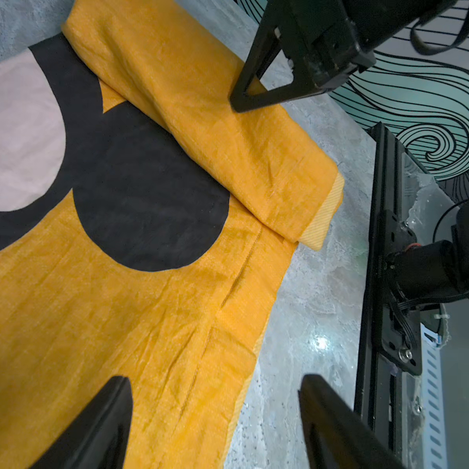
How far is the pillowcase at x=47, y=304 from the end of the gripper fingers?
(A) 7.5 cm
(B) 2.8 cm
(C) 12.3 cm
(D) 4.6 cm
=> C
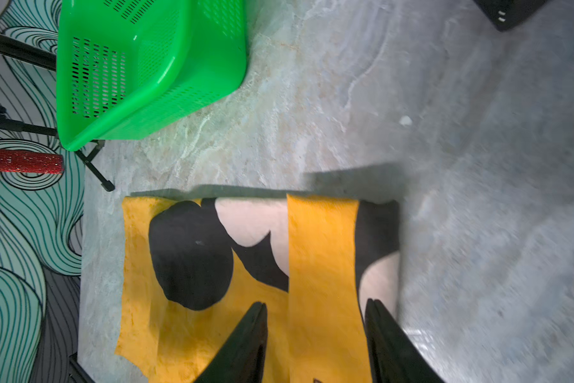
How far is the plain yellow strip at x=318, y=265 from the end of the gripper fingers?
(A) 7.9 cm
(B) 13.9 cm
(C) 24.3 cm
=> A
